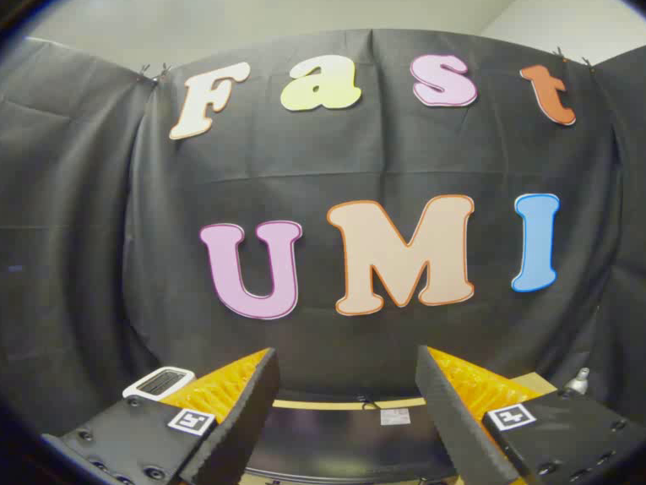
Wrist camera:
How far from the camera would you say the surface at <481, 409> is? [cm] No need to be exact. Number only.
7
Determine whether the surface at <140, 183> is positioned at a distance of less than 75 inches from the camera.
Yes.
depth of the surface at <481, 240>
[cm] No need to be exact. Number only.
61
